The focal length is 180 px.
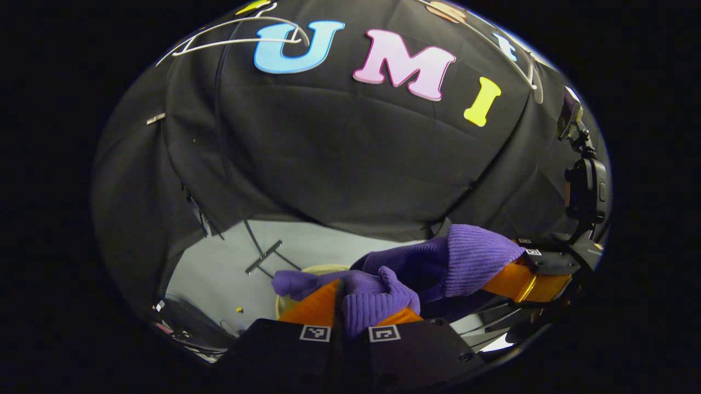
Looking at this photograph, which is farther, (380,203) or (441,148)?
(380,203)

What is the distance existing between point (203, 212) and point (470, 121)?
1.573 meters

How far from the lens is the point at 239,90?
1.515 ft

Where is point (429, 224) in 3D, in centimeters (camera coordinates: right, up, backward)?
(65.2, -23.3, -130.8)

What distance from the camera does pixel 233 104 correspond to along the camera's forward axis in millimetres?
508

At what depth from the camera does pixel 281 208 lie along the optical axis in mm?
1102

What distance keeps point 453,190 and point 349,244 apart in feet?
2.666

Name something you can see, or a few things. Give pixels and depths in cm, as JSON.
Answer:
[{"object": "black stand", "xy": [264, 256], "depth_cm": 92.0}]

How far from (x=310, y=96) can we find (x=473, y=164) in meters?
0.915

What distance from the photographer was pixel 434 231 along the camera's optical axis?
1.340m

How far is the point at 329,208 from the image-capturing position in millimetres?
1067

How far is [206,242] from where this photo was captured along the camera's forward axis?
886mm

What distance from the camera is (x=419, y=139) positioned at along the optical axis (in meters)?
0.705

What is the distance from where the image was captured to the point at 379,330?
6.3cm

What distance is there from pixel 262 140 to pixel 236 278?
0.869 m

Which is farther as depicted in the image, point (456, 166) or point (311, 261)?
point (311, 261)

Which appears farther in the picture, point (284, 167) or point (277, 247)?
point (277, 247)

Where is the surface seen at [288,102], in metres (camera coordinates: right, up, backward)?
(-0.239, 0.434, -0.564)
